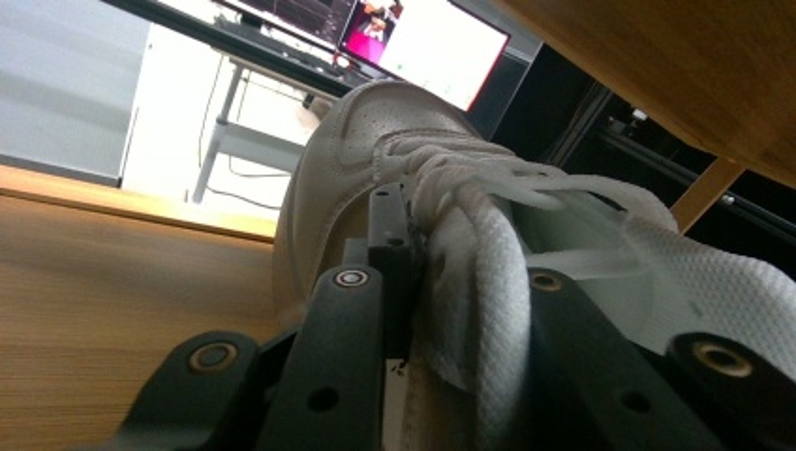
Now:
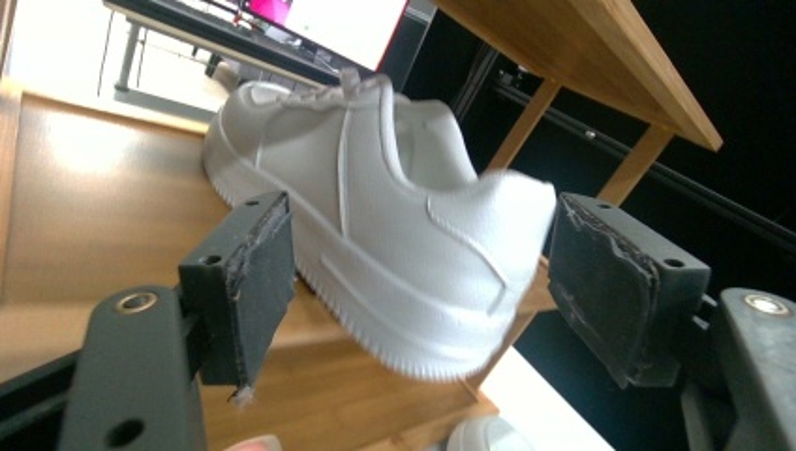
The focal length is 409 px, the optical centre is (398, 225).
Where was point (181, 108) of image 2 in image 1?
[273, 141]
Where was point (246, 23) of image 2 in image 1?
[344, 59]
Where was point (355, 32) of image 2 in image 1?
[449, 72]
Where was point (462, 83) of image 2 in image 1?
[564, 129]
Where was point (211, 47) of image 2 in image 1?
[305, 88]
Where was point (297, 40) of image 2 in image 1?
[389, 78]
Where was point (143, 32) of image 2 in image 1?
[247, 72]
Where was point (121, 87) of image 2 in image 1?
[221, 120]
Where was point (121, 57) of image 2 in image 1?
[224, 94]
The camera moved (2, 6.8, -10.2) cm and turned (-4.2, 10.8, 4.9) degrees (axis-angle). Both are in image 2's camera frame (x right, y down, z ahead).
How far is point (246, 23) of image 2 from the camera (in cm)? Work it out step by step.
Same point in image 1: (344, 59)
Lens distortion: small
With the camera's turn undone = (344, 59) rotated by (4.2, -10.8, -4.9) degrees = (242, 23)
Disparity in x = 242 − 246 = -4 px, too small to triangulate
Estimated depth ≈ 160.4 cm
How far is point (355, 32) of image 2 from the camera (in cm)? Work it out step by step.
Same point in image 1: (449, 72)
Lens distortion: small
With the camera's turn undone = (449, 72) rotated by (4.2, -10.8, -4.9) degrees = (357, 37)
Disparity in y = 37 − 32 = 5 px, too small to triangulate
Estimated depth ≈ 173.3 cm
